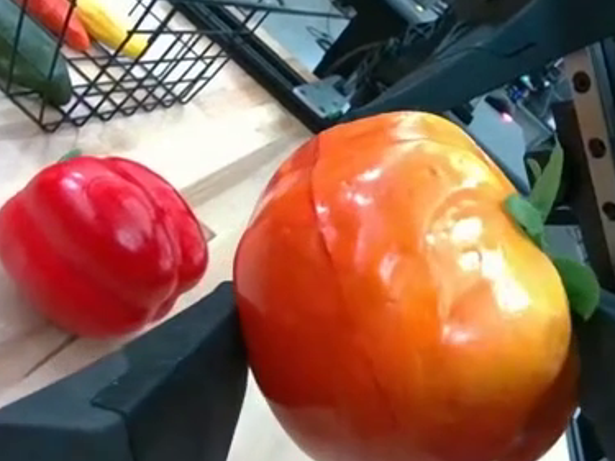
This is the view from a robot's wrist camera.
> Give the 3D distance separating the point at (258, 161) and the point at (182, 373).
43.4 cm
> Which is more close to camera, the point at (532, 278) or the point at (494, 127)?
the point at (532, 278)
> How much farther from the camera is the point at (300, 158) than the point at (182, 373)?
2.3 cm
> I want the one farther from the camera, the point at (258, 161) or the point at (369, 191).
the point at (258, 161)
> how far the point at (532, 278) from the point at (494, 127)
112.8 cm
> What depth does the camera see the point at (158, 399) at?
7.0 cm
